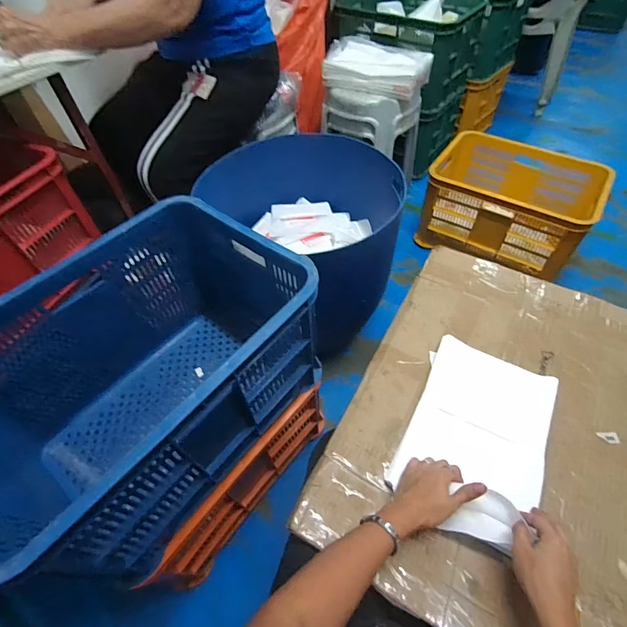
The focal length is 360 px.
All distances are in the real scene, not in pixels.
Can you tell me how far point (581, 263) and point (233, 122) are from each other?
1267 mm

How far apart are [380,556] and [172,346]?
60.2 cm

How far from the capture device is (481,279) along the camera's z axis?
80.9 centimetres

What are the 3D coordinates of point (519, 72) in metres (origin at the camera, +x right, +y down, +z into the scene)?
(1.075, -1.254, 1.869)

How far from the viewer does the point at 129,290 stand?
2.286ft

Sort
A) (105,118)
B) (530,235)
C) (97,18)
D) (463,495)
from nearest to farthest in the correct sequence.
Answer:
(463,495) → (97,18) → (105,118) → (530,235)

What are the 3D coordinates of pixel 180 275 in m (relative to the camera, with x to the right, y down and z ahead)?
(-0.280, -0.079, 0.754)

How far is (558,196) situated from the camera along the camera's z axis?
127.3 centimetres

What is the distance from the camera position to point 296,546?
543mm

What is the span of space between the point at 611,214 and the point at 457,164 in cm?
70.4

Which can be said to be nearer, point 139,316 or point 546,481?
point 546,481

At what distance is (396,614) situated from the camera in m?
0.478

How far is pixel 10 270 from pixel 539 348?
43.04 inches

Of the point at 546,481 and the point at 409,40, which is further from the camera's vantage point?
the point at 409,40

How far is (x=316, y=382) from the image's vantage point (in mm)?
754

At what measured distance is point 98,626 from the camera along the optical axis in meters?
0.719

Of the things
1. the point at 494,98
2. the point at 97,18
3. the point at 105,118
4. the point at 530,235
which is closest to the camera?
the point at 97,18

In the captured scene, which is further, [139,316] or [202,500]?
[139,316]

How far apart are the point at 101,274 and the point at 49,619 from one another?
0.734m

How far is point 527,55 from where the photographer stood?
1.756 m

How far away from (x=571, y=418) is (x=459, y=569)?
325 mm

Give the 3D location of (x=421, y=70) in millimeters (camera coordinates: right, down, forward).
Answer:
(337, -761, 1122)

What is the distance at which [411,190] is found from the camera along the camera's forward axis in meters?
1.541
